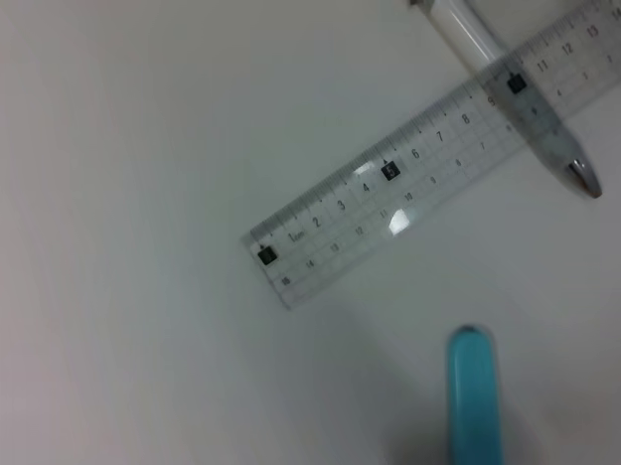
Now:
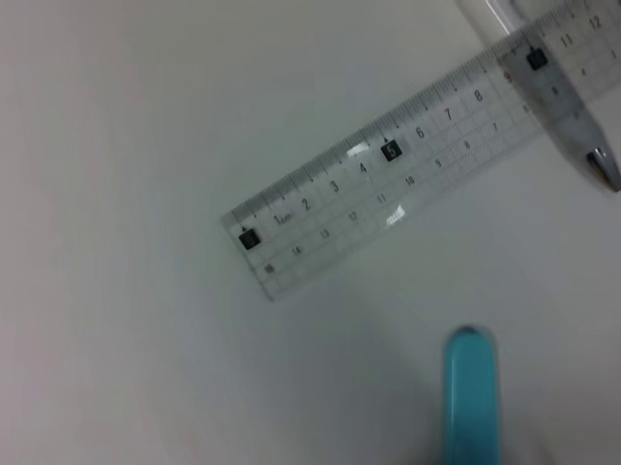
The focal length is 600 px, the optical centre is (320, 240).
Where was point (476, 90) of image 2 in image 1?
[463, 114]
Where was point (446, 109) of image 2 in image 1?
[438, 132]
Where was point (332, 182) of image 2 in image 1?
[339, 201]
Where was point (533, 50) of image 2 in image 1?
[512, 76]
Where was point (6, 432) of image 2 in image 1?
[56, 439]
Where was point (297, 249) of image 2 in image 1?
[310, 263]
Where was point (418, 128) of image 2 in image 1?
[414, 150]
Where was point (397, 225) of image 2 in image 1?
[399, 236]
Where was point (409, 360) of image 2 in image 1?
[416, 358]
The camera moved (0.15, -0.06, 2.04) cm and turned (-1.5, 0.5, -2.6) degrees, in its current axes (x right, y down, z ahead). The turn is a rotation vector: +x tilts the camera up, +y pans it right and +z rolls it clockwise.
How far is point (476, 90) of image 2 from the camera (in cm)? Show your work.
Match in image 1: (463, 114)
Lens distortion: small
Corrected for the turn = (463, 114) rotated by (1.5, -0.5, 2.6) degrees = (464, 104)
Disparity in y = 104 − 90 = 14 px
Pixels from centre = 104 − 240 = -136 px
Depth = (focal length × move down − pixels from centre × move ahead) ÷ disparity = (600 × (-0.06) − (-136) × 2.04) ÷ 14 = (-36 − (-277.44)) ÷ 14 = 241.44 ÷ 14 = 17.2 cm
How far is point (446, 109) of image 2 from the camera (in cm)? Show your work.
Match in image 1: (438, 132)
Lens distortion: small
Corrected for the turn = (438, 132) rotated by (1.5, -0.5, 2.6) degrees = (438, 121)
Disparity in y = 121 − 109 = 12 px
Pixels from centre = 121 − 240 = -119 px
Depth = (focal length × move down − pixels from centre × move ahead) ÷ disparity = (600 × (-0.06) − (-119) × 2.04) ÷ 12 = (-36 − (-242.76)) ÷ 12 = 206.76 ÷ 12 = 17.2 cm
